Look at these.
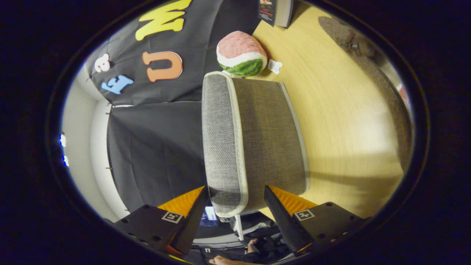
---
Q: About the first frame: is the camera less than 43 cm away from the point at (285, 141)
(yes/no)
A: yes
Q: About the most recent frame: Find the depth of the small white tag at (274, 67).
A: approximately 27.1 cm
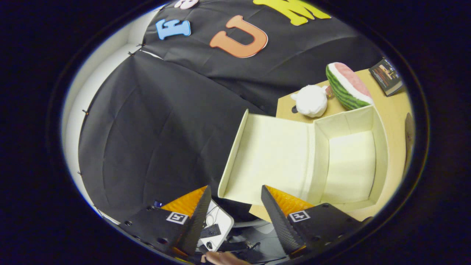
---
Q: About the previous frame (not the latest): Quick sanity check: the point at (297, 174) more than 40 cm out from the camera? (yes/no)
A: no
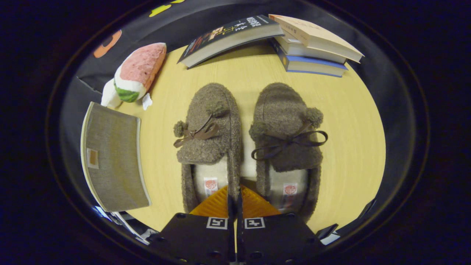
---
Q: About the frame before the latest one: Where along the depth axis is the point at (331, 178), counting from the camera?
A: approximately 27.9 cm
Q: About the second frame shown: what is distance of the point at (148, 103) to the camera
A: approximately 61.6 cm
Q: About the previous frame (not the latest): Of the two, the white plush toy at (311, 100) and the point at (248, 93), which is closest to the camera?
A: the white plush toy at (311, 100)
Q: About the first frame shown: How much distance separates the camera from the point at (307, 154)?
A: approximately 21.0 cm
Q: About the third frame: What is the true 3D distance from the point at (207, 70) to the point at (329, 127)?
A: approximately 30.9 cm
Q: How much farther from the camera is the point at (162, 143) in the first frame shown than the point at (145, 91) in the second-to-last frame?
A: 32.6 cm
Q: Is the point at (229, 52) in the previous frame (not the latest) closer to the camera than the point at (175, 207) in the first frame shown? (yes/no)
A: no
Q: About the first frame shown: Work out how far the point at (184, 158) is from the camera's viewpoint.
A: approximately 97.3 cm
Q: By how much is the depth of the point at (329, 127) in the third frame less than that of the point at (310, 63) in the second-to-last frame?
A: 30.2 cm
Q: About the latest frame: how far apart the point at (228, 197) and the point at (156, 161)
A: approximately 19.7 cm
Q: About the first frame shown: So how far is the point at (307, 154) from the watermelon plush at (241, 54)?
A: approximately 32.2 cm
